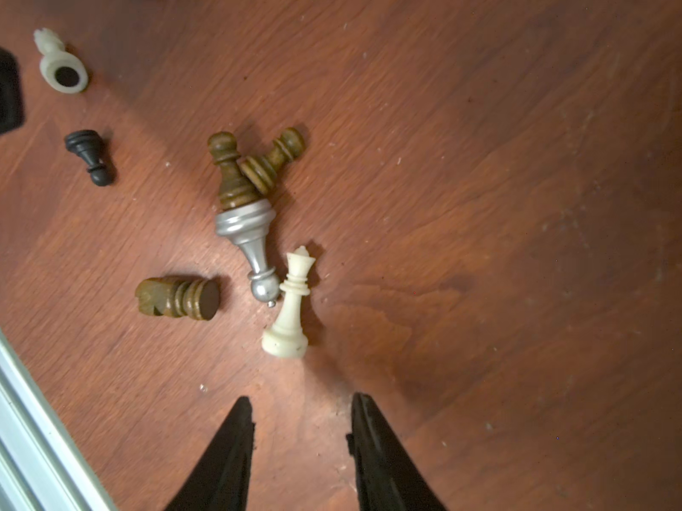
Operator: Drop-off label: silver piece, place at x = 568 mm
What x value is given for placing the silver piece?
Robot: The silver piece should be placed at x = 568 mm.
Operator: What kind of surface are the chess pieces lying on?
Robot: They are lying on a reddish-brown wooden surface.
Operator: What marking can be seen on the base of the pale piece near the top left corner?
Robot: Its base has a dark round spot in the middle.
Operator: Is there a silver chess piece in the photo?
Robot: Yes, there is one.
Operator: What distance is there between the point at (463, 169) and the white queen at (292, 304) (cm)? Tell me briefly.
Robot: Around 8.3cm.
